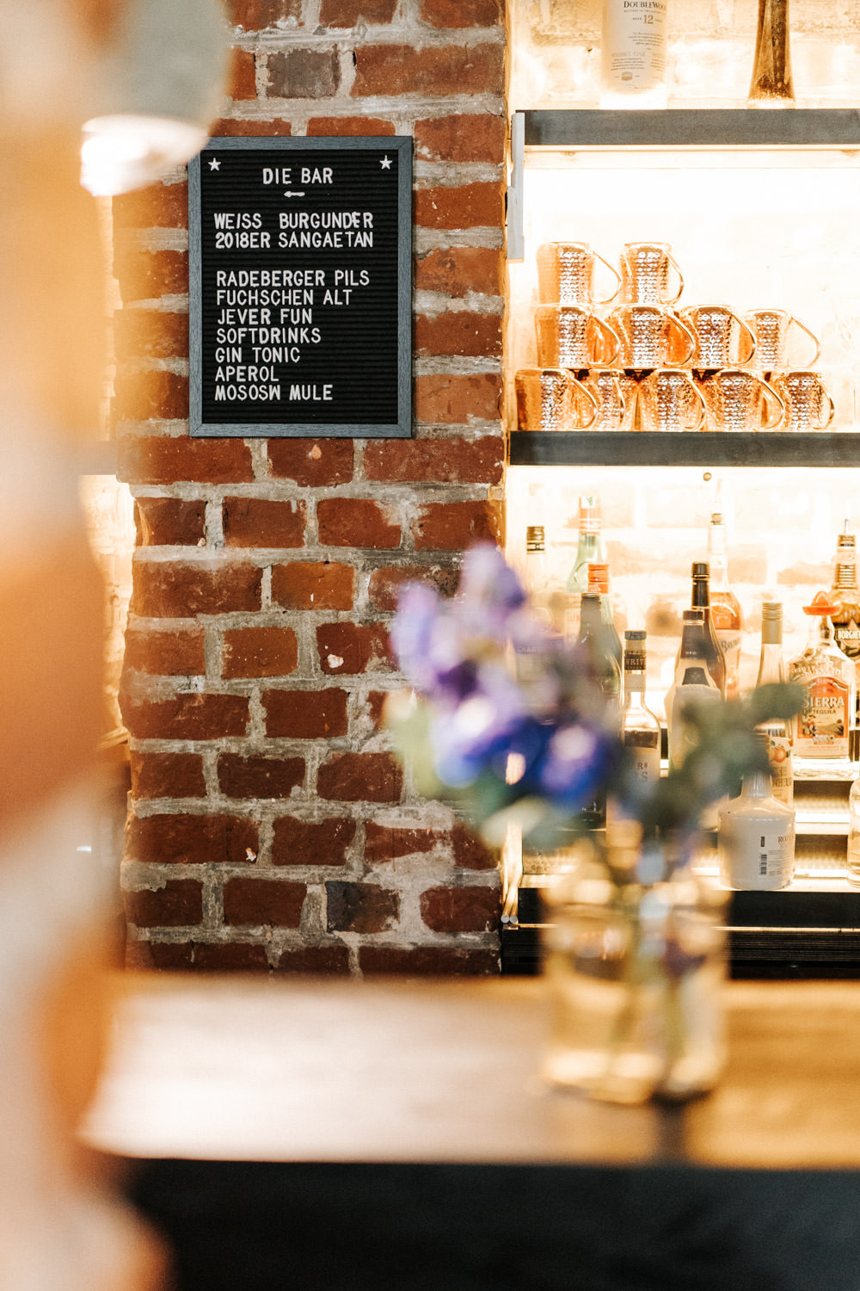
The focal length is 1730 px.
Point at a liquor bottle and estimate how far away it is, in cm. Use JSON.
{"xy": [777, 727], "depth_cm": 242.2}
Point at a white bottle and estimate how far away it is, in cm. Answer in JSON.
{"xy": [756, 838], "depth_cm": 235.0}
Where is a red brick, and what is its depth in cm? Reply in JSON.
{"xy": [428, 70], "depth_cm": 233.6}
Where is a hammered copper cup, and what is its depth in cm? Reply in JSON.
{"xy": [571, 275], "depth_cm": 246.4}
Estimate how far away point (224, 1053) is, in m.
1.68
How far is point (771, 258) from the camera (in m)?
2.68
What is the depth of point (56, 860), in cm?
252.0
